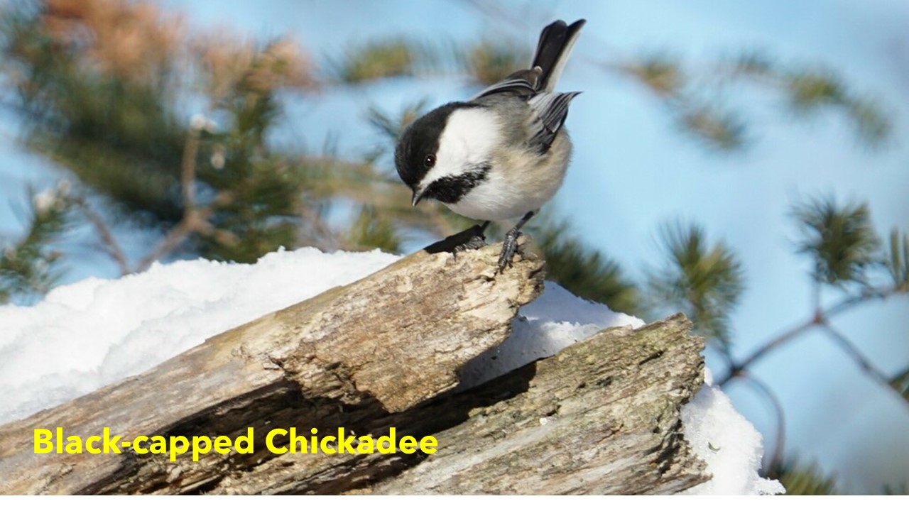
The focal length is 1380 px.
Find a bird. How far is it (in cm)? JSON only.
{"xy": [496, 145], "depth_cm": 53.7}
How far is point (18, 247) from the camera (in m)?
0.569
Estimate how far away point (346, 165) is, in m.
0.605
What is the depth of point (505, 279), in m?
0.423
